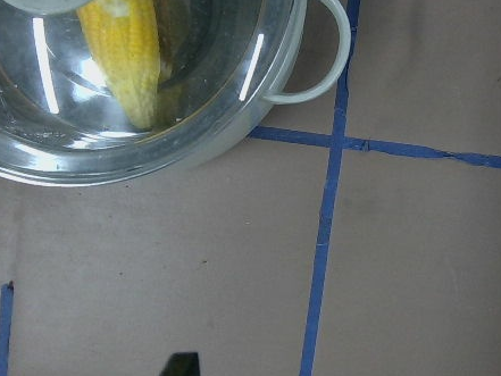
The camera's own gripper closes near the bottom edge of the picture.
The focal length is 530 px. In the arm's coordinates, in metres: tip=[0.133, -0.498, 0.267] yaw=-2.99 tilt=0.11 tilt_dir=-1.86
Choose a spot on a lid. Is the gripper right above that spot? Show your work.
Lid: at (100, 91)
Spot straight below the gripper: (318, 238)
Offset right in the image ~ -0.146 m
Offset up in the image ~ 0.111 m
Image right, in the arm's axes = (cos(yaw), sin(yaw)) = (cos(-2.99), sin(-2.99)) = (-0.989, -0.151)
Image up, in the arm's axes = (-sin(yaw), cos(yaw)) = (0.151, -0.989)
Move = offset right * image right + offset up * image up = -0.146 * (-0.989, -0.151) + 0.111 * (0.151, -0.989) = (0.161, -0.088) m
Target = tip + move = (0.133, -0.498) + (0.161, -0.088) = (0.294, -0.586) m
Length of the move = sqrt(0.161**2 + (-0.088)**2) = 0.183 m
Lined up (within 0.02 m)? 0.183 >= 0.02, so no
